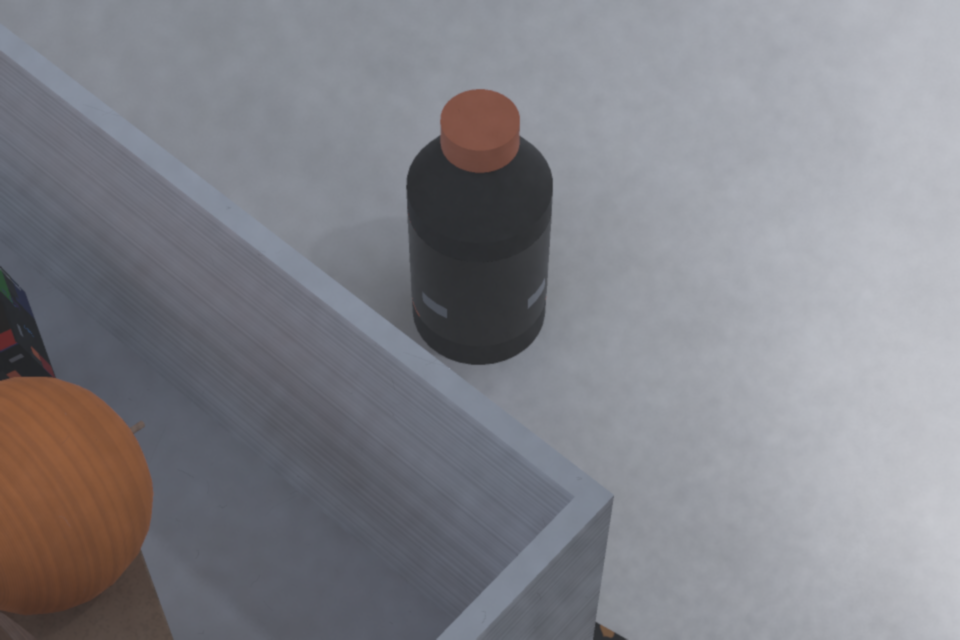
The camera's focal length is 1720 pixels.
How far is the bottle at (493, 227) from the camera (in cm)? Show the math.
Physical span ≈ 5.6 cm
Opposite edges: (408, 227), (550, 227)
Span in pixels = 550 - 408 = 142 px
Distance from the camera = focal length × physical span / span in pixels = 1720 × 5.6 / 142 = 67.8 cm
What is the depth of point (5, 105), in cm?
63.7
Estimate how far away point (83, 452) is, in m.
0.535
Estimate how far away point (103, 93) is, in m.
0.817
